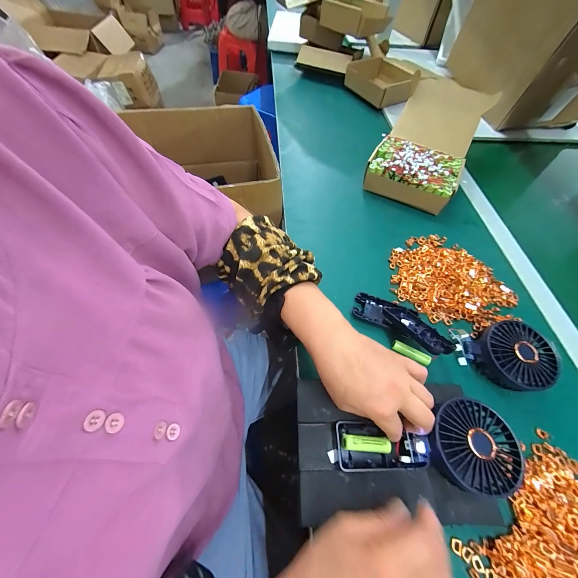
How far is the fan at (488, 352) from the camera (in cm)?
33.6
